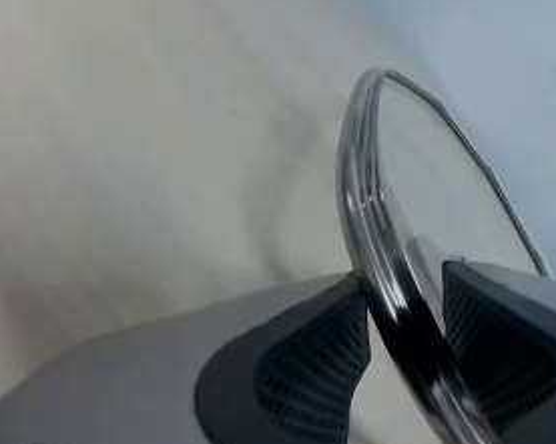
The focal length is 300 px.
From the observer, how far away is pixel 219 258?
14.0cm

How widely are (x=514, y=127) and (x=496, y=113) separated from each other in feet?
0.237

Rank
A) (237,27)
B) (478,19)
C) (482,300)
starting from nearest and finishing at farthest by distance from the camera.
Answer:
1. (482,300)
2. (237,27)
3. (478,19)

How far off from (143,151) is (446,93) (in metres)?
0.851

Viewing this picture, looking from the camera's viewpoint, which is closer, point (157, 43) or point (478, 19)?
point (157, 43)

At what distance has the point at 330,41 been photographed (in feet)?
1.034

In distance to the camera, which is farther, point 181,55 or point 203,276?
point 181,55

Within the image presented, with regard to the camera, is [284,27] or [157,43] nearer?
[157,43]

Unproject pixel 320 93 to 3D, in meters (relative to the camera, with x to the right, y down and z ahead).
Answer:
(0.031, -0.110, 0.251)

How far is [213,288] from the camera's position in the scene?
133mm

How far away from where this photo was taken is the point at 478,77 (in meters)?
0.644

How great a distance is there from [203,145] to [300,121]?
85 mm

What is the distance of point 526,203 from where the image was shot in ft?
2.448

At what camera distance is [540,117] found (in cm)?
59.8

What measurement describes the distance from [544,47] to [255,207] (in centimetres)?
89.4

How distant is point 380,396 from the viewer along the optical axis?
15.5cm

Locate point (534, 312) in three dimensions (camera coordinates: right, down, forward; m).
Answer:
(0.054, 0.026, 0.055)

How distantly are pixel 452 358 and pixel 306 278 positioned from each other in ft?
0.278

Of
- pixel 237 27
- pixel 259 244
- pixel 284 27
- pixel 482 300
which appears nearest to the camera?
pixel 482 300

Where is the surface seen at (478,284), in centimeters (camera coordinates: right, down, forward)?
(5.2, 2.1, 7.4)

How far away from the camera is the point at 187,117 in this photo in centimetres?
15.5

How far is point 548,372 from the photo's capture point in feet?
0.156

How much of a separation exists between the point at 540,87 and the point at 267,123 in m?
0.848
